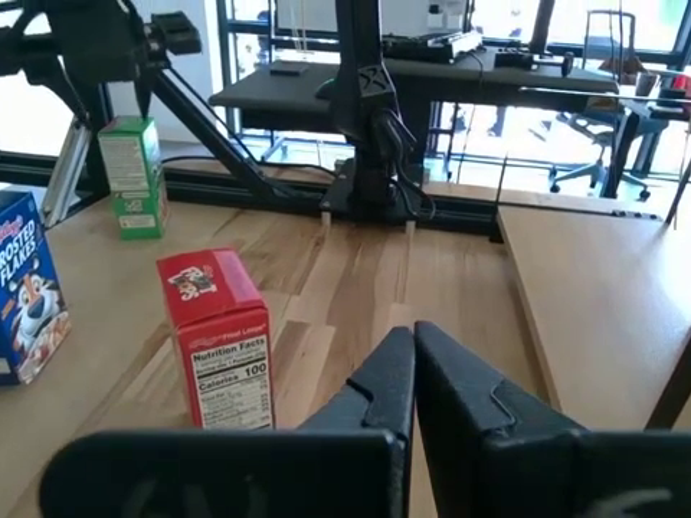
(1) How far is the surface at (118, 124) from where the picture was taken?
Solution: 504 mm
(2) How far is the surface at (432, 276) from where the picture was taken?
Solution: 489 mm
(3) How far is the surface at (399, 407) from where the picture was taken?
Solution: 65 mm
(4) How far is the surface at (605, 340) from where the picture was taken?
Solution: 332 mm
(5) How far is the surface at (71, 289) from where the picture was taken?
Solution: 448 mm
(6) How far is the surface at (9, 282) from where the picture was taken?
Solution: 315 mm
